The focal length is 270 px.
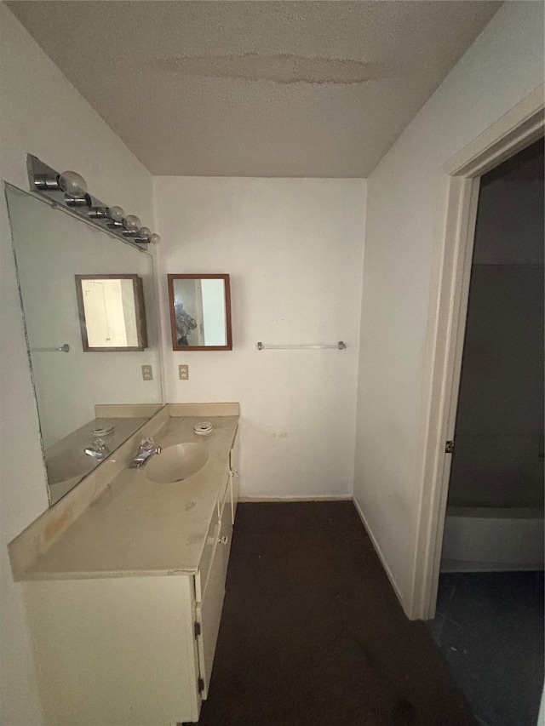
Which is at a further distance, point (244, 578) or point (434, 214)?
point (244, 578)

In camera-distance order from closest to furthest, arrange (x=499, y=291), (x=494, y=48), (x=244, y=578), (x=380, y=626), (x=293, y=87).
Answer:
(x=494, y=48), (x=293, y=87), (x=380, y=626), (x=244, y=578), (x=499, y=291)

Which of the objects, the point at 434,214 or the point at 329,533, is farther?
the point at 329,533

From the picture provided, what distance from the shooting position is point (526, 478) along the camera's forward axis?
1897mm

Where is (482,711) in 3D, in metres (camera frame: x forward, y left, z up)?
(1.06, -0.83, -1.39)

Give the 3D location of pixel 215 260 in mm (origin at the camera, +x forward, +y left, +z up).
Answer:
(1896, 402, 725)

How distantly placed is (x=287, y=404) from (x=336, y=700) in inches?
57.2

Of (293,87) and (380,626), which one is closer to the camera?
(293,87)

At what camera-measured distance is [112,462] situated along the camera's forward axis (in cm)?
129

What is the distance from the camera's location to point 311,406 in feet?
6.88

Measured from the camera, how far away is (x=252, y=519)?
2016mm

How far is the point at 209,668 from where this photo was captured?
106cm

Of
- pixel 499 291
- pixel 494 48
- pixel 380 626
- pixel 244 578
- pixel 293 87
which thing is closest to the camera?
pixel 494 48

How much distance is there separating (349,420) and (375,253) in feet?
4.04

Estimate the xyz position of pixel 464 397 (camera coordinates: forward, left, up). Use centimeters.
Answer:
(199, -143, -26)

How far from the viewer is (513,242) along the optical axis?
179cm

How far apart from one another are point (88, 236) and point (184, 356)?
95cm

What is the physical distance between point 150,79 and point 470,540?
2.76m

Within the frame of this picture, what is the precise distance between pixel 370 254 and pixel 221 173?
3.72 feet

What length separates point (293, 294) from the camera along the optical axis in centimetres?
196

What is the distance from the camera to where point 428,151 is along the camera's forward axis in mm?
1155

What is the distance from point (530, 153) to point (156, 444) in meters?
2.43

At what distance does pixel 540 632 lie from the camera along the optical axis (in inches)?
50.9
